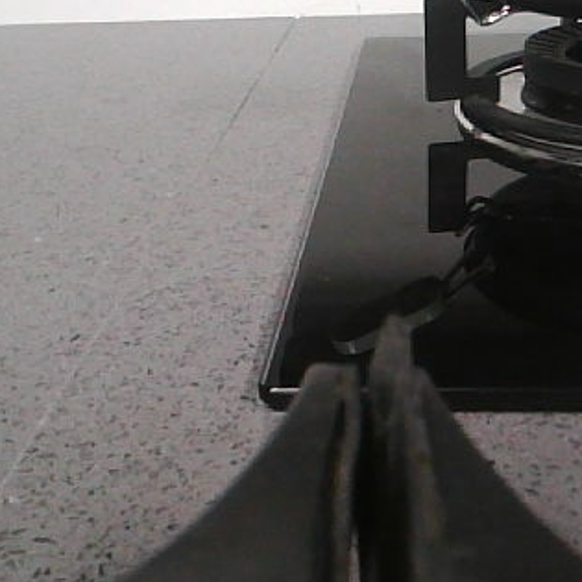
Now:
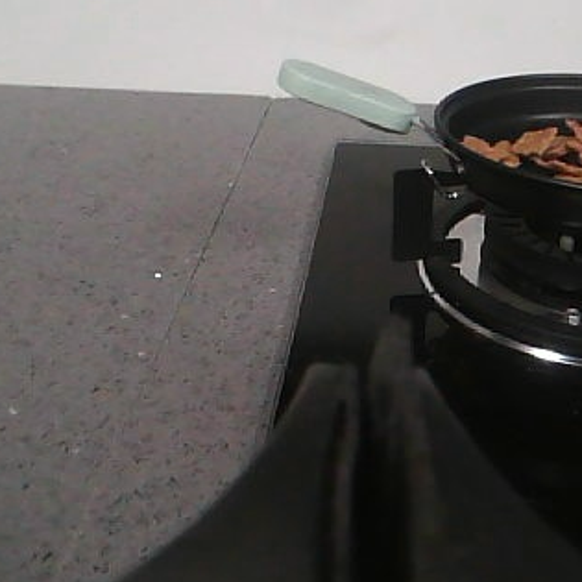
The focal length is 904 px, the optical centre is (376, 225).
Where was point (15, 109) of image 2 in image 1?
[38, 39]
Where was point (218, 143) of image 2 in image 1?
[243, 50]
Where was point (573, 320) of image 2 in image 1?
out of view
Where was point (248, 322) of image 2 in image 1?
[280, 167]
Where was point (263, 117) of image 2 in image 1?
[286, 31]
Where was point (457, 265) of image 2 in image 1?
[497, 103]
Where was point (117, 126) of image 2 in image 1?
[140, 44]
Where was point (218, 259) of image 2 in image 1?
[247, 126]
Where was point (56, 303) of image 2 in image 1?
[80, 164]
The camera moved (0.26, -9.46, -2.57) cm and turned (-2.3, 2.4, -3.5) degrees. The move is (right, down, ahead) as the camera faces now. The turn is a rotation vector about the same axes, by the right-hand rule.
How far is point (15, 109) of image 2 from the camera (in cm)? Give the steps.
Same point in image 1: (38, 39)
Lens distortion: small
Without the rotation = (38, 39) rotated by (2.3, -2.4, 3.5) degrees = (4, -25)
Parallax in y = -25 - 109 = -134 px
Pixels from centre = -25 - 225 = -250 px
Depth = (focal length * move down - pixels from centre * move ahead) / parallax = (904 * (-9.46) - (-250) * (-2.57)) / (-134) = (-8551.84 - 642.5) / (-134) = -9194.34 / (-134) = 68.6 cm
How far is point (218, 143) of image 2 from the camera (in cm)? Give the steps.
Same point in image 1: (243, 50)
Lens distortion: small
Without the rotation = (243, 50) rotated by (2.3, -2.4, 3.5) degrees = (215, 2)
Parallax in y = 2 - 143 = -141 px
Pixels from centre = 2 - 225 = -223 px
Depth = (focal length * move down - pixels from centre * move ahead) / parallax = (904 * (-9.46) - (-223) * (-2.57)) / (-141) = (-8551.84 - 573.11) / (-141) = -9124.95 / (-141) = 64.7 cm
